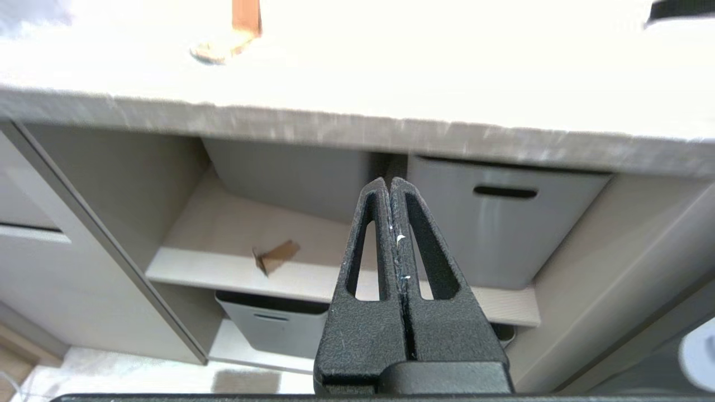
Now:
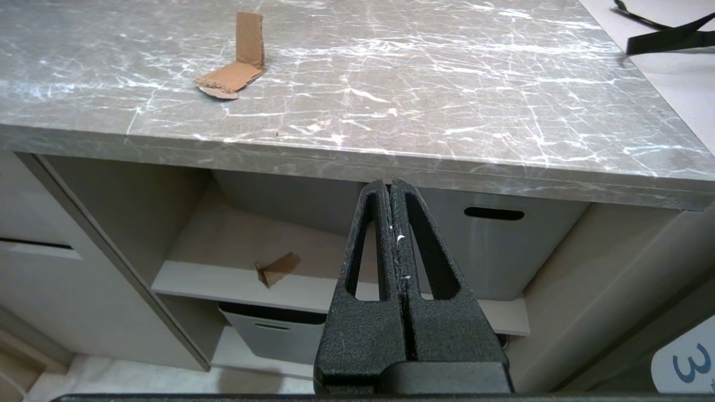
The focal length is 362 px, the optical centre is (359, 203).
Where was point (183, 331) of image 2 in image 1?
[179, 321]
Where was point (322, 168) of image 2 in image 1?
[322, 134]
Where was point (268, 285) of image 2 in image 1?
[267, 272]
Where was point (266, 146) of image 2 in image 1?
[262, 109]
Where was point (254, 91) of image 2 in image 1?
[250, 55]
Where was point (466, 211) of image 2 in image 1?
[475, 189]
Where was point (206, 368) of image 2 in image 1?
[204, 362]
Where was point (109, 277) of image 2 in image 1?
[101, 262]
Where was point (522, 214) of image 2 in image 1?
[534, 193]
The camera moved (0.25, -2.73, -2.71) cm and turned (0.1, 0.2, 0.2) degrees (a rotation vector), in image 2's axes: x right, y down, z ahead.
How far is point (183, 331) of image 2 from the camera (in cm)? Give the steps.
In image 1: (179, 321)
Lens distortion: small
With the camera's turn undone = (179, 321) rotated by (-0.1, -0.2, -0.2) degrees = (178, 323)
Disparity in y = 323 - 331 = -8 px, too small to triangulate
Estimated depth ≈ 82.1 cm
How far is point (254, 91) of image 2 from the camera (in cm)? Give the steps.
In image 1: (250, 55)
Lens distortion: small
With the camera's turn undone = (250, 55) rotated by (-0.1, -0.2, -0.2) degrees = (248, 56)
Disparity in y = 56 - 91 = -35 px
Pixels from centre = 56 - 203 = -147 px
Depth = (focal length · move down - pixels from centre · move ahead) / disparity = (362 · (-2.73) - (-147) · (-2.71)) / (-35) = (-988.26 - 398.37) / (-35) = -1386.63 / (-35) = 39.6 cm
